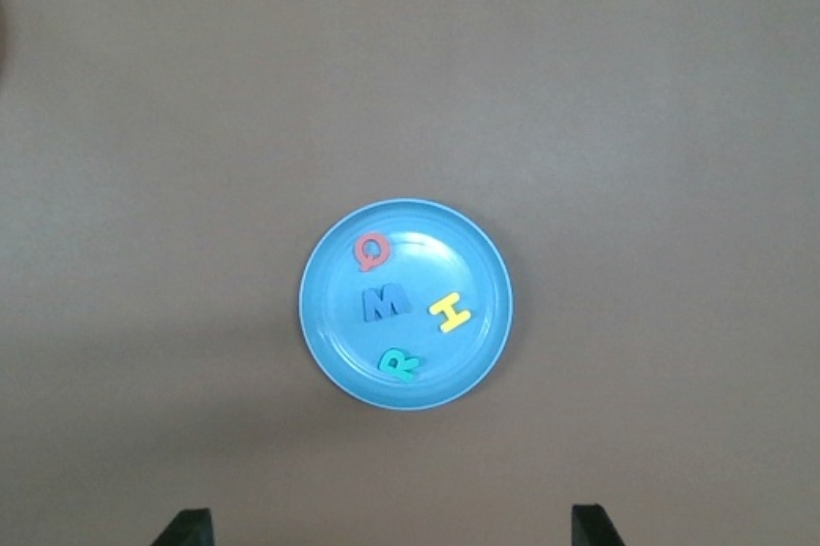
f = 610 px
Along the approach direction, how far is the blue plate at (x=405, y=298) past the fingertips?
around 0.42 m
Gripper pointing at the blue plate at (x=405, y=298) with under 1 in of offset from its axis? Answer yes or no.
yes
